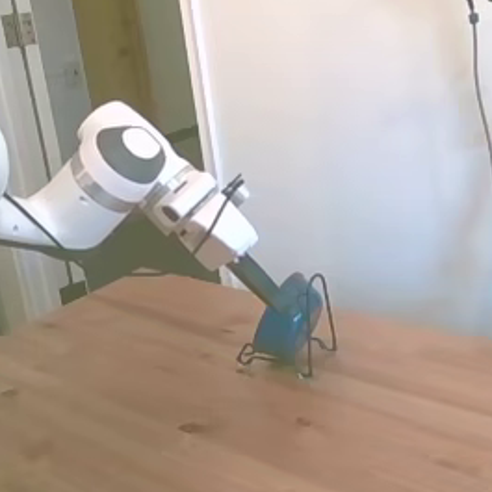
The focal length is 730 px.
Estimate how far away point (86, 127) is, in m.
0.908
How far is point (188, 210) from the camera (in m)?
0.868
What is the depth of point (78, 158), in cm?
84.0
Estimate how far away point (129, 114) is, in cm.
92.8
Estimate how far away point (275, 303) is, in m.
0.945
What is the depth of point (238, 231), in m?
0.860
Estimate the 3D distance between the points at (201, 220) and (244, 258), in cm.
10.3
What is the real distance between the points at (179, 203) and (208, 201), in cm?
3.5
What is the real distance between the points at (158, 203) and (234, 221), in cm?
11.1
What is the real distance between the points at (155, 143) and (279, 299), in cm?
25.9
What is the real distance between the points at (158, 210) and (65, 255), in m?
0.124
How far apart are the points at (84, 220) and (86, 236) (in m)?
0.026
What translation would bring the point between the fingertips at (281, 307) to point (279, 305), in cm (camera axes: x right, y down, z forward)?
-0.3, -0.4, -0.9
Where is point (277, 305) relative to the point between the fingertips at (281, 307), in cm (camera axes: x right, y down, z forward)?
-0.5, -0.4, -1.0
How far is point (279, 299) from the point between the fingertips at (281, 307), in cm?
1.4
